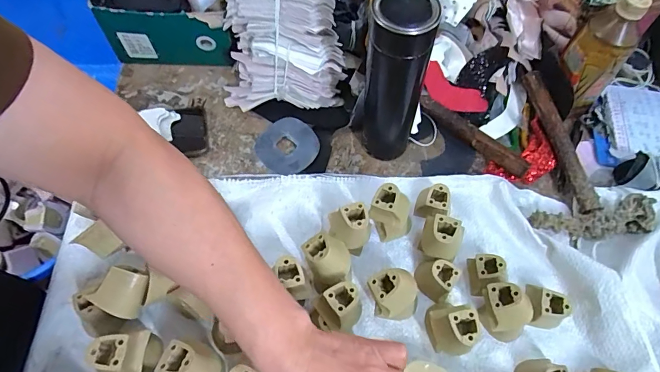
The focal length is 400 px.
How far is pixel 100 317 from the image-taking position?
1.352 ft

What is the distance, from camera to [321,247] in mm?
406

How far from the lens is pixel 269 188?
0.503 meters

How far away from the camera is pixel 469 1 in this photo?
508mm

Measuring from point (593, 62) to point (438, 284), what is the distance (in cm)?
33.8

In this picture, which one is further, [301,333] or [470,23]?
[470,23]

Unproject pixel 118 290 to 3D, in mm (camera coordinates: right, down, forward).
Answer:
(-196, 97, 390)

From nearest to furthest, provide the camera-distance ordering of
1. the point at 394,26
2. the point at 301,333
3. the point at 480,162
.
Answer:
1. the point at 301,333
2. the point at 394,26
3. the point at 480,162

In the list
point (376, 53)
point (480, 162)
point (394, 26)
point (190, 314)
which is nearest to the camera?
point (394, 26)

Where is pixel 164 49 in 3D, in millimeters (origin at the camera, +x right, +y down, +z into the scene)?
(-235, -195, 583)

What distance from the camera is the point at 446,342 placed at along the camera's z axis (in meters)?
0.392

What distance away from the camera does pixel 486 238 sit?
18.83 inches

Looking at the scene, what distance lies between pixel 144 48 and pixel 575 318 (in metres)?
0.655

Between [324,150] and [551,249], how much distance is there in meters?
0.306

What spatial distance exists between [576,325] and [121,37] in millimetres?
678

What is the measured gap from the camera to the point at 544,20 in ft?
1.790

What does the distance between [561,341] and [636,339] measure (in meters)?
0.070

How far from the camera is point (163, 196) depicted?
271mm

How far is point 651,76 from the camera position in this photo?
23.49 inches

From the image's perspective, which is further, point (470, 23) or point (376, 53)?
point (470, 23)

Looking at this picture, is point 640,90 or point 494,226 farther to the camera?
point 640,90

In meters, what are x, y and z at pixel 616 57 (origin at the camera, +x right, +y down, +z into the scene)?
(0.347, -0.155, 0.450)

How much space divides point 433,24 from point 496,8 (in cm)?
28.5
